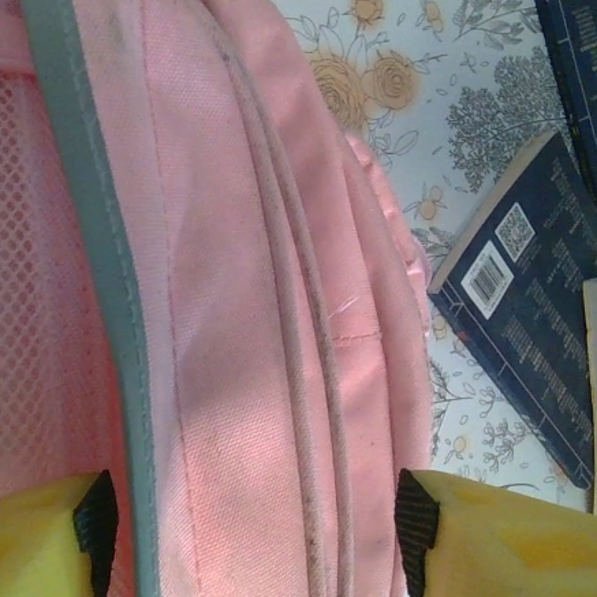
Q1. In the picture, does the grey trim strip at column 52, row 26 sit to the left or to the right of the jaws of the gripper?
A1. left

Q2. As seen in this image, should the gripper go up or down to move away from the grey trim strip at column 52, row 26?
A2. down

